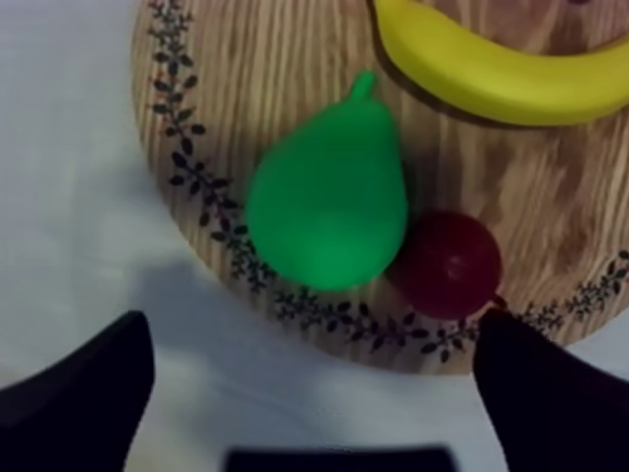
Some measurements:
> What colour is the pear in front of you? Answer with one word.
Green
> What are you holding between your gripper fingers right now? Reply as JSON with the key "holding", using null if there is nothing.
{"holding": null}
> Please determine how far apart the spot at pixel [181, 285] and the pear located at [328, 201] are.
distance from the spot at pixel [181, 285] to the pear located at [328, 201] is roughly 12.1 centimeters
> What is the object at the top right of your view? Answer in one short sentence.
It is a yellow banana.
> Checking: how far is the pear located at [328, 201] from my camera right now?
The pear located at [328, 201] sits 18.9 centimeters from the camera.
